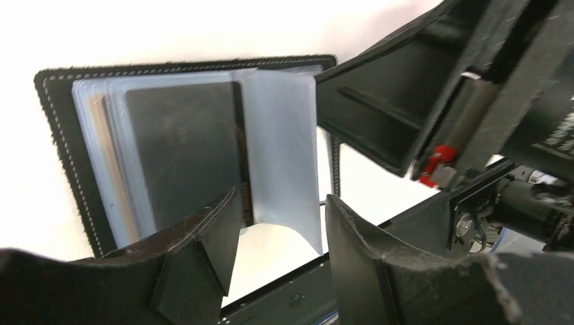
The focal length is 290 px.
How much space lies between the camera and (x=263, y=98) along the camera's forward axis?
150mm

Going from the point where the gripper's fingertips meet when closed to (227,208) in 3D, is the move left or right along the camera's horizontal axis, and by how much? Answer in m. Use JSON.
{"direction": "left", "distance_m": 0.021}

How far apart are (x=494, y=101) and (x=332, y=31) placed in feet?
0.369

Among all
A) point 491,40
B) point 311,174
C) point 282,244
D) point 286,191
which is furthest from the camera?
point 282,244

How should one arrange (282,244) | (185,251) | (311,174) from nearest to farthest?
(185,251)
(311,174)
(282,244)

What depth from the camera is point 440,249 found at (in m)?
0.345

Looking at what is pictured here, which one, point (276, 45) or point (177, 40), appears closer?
point (177, 40)

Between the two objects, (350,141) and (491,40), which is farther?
(350,141)

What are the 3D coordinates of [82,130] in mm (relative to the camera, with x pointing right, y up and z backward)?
(-92, 16, -129)

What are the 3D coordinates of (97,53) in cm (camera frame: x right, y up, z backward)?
(-8.6, 5.0, -12.9)

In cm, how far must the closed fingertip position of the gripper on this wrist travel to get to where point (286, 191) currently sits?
1.1

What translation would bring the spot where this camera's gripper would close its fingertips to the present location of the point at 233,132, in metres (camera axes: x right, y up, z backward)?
(-0.027, 0.035, -0.011)

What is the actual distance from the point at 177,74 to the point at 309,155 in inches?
3.04

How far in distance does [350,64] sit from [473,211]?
296 millimetres

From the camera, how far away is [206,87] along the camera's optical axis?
14.7cm

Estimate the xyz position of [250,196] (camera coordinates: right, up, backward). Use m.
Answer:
(-0.025, -0.019, -0.182)

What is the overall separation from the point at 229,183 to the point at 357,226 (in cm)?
9.4

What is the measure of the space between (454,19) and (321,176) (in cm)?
12.6

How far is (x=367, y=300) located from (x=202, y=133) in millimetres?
117

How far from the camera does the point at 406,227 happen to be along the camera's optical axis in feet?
0.970

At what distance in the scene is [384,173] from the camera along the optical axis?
254 mm

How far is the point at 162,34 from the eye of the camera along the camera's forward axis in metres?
0.140

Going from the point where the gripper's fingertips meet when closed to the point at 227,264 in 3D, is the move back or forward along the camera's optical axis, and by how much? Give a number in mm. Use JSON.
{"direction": "back", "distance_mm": 28}

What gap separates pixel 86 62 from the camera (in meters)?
0.128

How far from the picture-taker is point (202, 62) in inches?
5.99

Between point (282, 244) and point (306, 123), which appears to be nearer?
point (306, 123)

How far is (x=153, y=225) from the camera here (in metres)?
0.153
